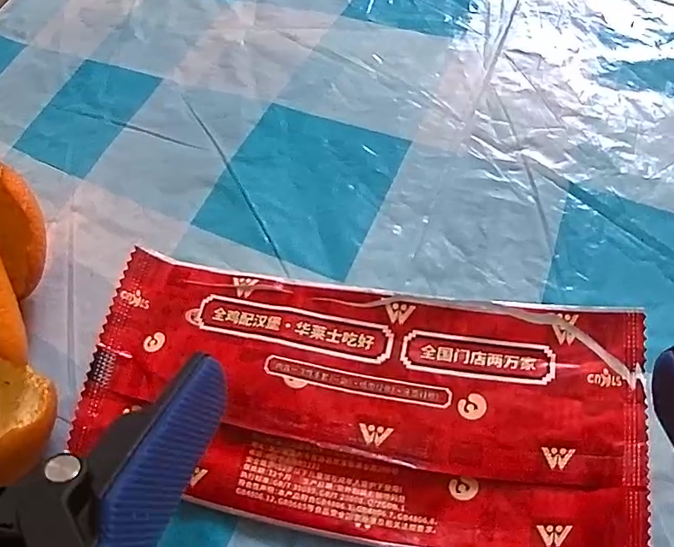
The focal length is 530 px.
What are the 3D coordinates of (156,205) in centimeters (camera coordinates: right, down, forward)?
(-6.2, -2.2, 17.3)

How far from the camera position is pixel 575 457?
11.3cm

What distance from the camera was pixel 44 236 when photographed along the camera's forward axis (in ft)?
0.494

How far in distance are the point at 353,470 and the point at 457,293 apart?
5.6cm

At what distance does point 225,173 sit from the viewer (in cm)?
17.5

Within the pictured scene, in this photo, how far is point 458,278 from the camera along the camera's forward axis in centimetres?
14.6

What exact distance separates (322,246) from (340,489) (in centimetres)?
7.0

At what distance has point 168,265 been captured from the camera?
6.27 inches

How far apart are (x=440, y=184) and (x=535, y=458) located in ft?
0.290

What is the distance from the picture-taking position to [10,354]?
0.420 feet

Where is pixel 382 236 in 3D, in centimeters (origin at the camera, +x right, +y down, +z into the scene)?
(1.4, -1.1, 15.6)

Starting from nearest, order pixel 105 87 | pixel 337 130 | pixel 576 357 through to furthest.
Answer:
pixel 576 357 < pixel 337 130 < pixel 105 87

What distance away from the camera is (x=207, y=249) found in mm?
162

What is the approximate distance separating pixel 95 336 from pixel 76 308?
0.013 m

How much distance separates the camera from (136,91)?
20.2 cm

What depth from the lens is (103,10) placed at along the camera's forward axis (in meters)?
0.237

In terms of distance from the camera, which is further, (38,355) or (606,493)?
(38,355)

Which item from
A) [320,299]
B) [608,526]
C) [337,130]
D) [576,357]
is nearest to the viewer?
[608,526]

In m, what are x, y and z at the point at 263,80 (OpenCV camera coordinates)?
(-0.031, -0.073, 0.194)

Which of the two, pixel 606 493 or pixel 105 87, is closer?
pixel 606 493

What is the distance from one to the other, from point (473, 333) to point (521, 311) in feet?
0.046

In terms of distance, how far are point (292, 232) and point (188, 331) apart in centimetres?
4.4

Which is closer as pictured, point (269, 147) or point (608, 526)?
point (608, 526)
